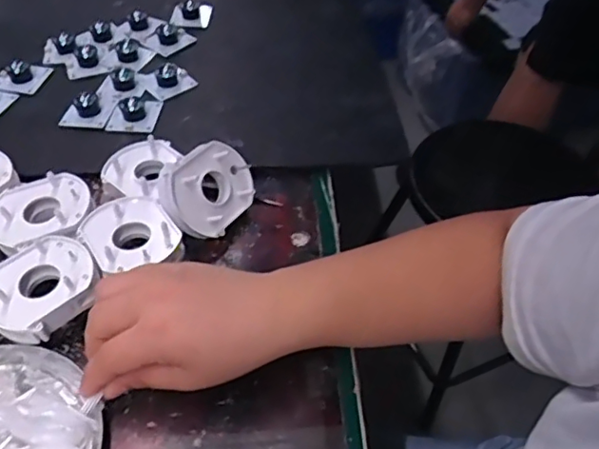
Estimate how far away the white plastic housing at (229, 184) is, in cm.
42.6
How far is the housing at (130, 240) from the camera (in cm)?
40.0
